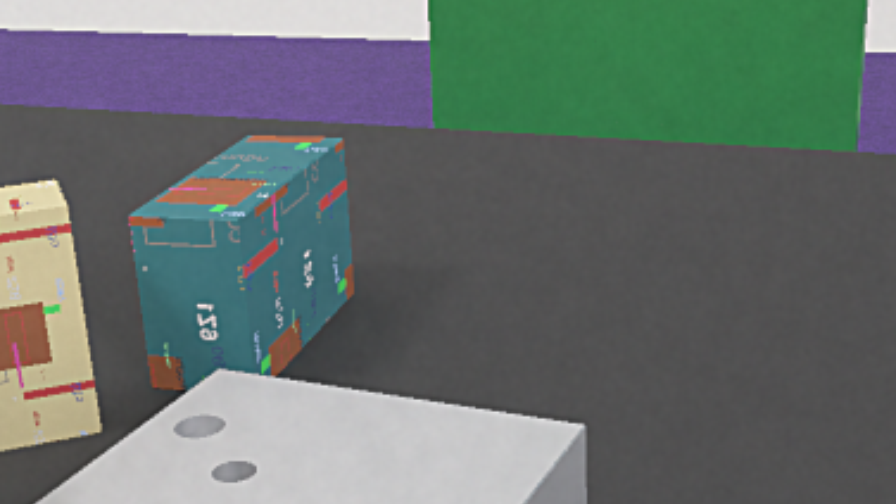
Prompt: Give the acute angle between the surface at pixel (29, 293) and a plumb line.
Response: 0 deg.

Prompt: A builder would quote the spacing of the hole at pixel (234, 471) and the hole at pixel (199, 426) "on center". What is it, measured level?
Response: 3.2 cm.

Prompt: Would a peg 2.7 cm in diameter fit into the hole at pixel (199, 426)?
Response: No.

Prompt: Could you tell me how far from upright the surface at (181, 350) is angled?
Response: 0 deg.

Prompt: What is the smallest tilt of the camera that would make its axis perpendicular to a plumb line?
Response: 19 deg.

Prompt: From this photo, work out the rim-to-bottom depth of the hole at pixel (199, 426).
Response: 0.5 cm.

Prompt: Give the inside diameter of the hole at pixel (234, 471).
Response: 1.3 cm.

